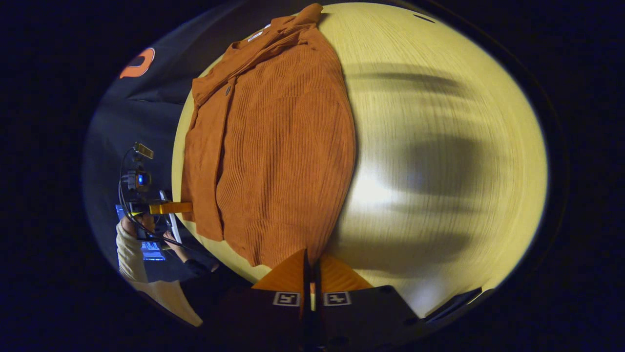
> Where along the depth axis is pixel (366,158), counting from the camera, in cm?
Approx. 12.1 centimeters.
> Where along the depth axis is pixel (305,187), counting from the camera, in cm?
Approx. 14.1 centimeters.
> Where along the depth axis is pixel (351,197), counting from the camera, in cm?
Approx. 12.7 centimeters.
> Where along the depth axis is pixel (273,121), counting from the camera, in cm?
Approx. 15.7 centimeters.
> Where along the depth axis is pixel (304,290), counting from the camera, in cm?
Approx. 7.1 centimeters.
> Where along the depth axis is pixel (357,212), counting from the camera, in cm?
Approx. 12.5 centimeters.
